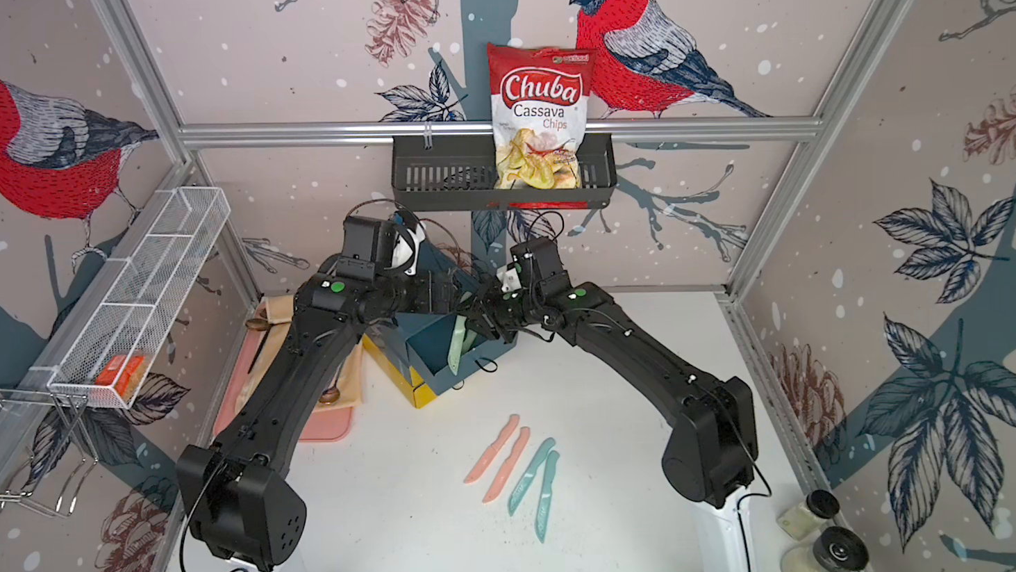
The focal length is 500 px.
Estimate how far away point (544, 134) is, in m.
0.849
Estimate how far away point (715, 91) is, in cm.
93.7
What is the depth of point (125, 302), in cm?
76.6
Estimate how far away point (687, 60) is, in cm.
89.0
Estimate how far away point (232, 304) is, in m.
1.193
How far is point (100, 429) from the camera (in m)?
0.780
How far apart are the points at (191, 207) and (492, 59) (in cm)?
60.7
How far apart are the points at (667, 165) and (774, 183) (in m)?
0.237
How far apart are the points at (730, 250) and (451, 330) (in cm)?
78.1
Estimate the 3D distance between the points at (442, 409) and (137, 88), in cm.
78.0
